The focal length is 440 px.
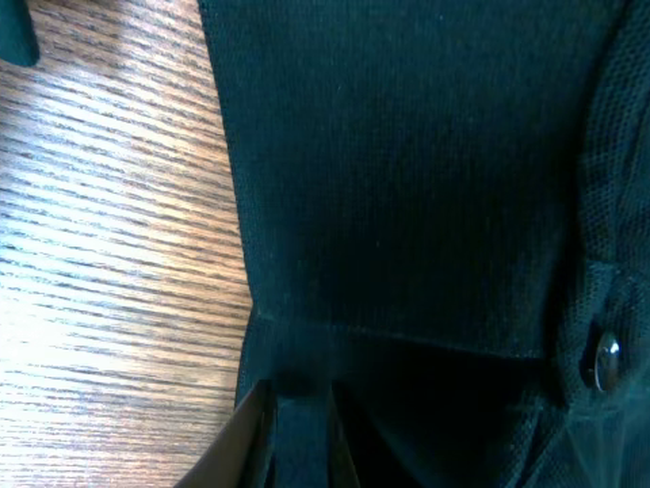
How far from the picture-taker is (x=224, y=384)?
0.108 m

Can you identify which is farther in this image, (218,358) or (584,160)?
(218,358)

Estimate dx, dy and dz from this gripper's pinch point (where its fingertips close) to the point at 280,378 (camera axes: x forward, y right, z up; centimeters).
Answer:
(0.5, -0.5, 0.3)

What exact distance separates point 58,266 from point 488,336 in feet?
0.276

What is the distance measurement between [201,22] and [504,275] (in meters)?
0.069

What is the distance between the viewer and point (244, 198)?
0.290ft

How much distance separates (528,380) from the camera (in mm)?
80

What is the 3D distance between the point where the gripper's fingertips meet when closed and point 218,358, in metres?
0.023

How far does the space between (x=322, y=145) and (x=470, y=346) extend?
4.5cm

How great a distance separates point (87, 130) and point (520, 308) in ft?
0.272

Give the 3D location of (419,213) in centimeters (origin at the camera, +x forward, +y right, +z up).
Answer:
(7.9, 1.7, 0.5)

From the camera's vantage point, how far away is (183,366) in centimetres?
10.3

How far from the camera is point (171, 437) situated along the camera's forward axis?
0.110 meters

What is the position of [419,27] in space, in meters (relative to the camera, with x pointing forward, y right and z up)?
(0.067, 0.014, 0.033)

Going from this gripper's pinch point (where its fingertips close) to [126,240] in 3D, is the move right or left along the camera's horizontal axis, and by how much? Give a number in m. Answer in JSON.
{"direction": "left", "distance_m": 0.035}

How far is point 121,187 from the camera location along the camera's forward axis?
0.083 m

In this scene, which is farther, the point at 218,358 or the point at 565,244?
the point at 218,358

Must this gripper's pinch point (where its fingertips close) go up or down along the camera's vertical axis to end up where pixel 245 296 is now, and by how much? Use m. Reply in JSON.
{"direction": "up", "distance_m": 0.022}

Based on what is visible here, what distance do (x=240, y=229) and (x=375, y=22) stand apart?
48 millimetres

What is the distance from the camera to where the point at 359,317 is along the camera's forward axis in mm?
89

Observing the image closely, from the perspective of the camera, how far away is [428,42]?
6.7 centimetres

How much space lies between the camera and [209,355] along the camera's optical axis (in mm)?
103

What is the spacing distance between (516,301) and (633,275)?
20 millimetres

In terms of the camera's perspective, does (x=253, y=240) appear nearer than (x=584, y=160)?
No

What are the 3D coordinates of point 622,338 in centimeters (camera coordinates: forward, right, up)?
(8.0, 5.3, -1.7)
